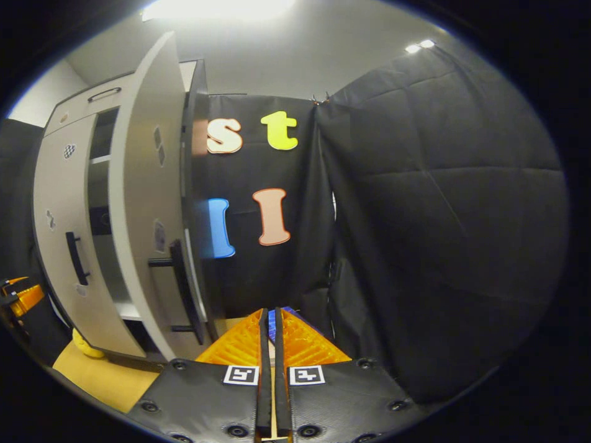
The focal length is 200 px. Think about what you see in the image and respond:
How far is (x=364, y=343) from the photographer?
822 mm

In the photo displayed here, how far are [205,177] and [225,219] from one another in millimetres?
379

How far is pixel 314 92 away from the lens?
1.096 metres

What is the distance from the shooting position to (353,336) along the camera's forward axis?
885 millimetres

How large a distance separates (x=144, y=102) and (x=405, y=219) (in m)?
0.749

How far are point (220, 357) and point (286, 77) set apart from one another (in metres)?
1.515

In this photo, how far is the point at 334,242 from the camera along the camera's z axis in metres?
1.067

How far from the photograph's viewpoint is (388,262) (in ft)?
2.419

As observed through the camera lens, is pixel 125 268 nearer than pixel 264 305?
Yes

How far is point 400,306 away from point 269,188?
876 mm

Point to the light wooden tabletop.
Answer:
(103,380)

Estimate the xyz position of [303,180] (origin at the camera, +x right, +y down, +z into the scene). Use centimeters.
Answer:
(4.6, -25.7, 107.3)

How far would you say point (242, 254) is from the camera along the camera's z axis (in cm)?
95.0

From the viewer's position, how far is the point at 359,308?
922 millimetres

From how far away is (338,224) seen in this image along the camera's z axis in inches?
40.92

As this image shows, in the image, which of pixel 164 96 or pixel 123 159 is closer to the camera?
pixel 123 159

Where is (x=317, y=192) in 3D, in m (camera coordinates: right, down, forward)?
(0.124, -0.184, 1.083)

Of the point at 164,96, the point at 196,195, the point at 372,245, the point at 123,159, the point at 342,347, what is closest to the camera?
the point at 123,159
